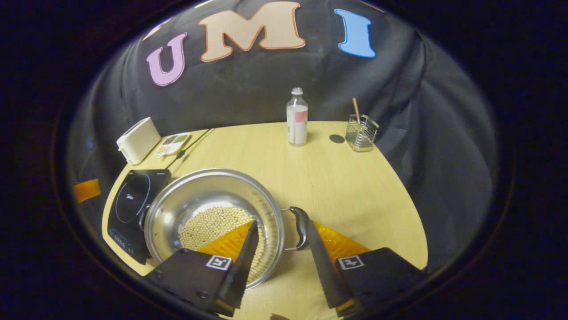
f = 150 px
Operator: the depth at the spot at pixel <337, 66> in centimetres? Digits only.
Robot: 36.6
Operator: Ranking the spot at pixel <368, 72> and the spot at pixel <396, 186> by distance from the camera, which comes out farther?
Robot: spot at pixel <368, 72>
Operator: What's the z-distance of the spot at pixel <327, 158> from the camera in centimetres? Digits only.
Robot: 39.1
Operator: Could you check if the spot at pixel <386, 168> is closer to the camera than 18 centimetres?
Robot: No
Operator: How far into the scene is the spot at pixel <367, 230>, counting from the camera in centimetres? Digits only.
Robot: 22.6
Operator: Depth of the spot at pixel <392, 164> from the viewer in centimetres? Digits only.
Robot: 64.9
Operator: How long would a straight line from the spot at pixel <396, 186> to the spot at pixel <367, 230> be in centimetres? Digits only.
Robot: 17.1
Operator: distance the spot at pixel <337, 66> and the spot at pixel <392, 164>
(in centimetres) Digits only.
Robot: 65.3
